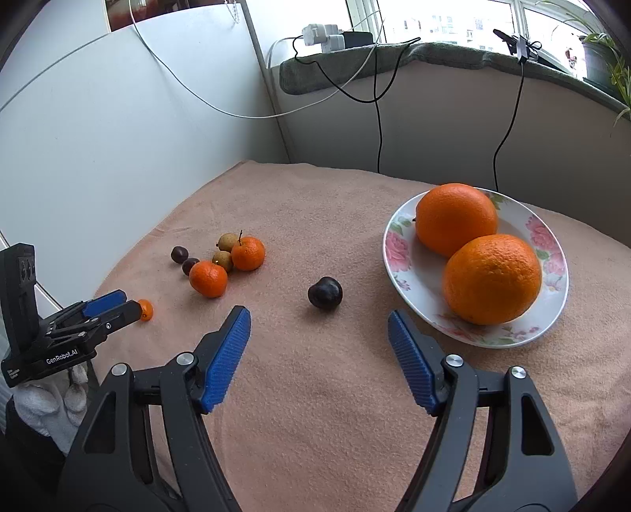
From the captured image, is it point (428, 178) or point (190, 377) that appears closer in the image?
point (190, 377)

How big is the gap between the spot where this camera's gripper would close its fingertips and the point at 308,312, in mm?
76

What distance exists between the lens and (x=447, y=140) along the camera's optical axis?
350 mm

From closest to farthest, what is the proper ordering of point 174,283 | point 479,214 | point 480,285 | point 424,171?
point 480,285
point 479,214
point 174,283
point 424,171

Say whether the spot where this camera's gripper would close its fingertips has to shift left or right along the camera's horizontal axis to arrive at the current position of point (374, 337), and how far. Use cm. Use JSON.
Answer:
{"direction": "right", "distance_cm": 4.3}

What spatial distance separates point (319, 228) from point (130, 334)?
0.27 metres

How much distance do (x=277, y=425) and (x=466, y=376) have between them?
13.3cm

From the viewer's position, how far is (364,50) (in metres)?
0.32

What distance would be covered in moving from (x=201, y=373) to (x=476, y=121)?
0.46 metres

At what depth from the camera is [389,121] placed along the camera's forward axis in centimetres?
39.0

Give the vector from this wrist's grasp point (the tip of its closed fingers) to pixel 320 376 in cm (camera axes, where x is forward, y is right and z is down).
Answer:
(2.7, 0.2, 5.5)

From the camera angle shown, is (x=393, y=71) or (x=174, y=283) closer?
(x=174, y=283)

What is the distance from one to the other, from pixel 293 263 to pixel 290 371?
0.11 meters

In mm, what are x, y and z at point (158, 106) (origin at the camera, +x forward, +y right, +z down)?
(300, -275, -248)

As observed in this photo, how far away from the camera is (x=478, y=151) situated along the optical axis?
0.33 meters

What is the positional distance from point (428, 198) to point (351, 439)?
0.19 metres

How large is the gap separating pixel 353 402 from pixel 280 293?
12.2cm

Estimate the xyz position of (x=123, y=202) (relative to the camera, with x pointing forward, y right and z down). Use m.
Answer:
(0.305, -0.324, -0.078)

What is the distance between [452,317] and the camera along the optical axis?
0.480 ft

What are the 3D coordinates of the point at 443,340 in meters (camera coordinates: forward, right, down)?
(0.153, 0.093, 0.068)

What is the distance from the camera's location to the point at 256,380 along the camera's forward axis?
6.42 inches

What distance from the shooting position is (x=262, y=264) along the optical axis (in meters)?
0.26

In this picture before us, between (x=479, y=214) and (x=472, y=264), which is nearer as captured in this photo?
(x=472, y=264)

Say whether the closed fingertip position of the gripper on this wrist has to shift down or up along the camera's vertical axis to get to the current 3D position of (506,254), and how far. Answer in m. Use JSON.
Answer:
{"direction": "up", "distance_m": 0.033}

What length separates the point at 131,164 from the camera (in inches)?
11.74

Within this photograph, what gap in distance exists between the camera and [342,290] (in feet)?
0.65

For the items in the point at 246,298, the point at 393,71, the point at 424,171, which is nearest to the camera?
the point at 246,298
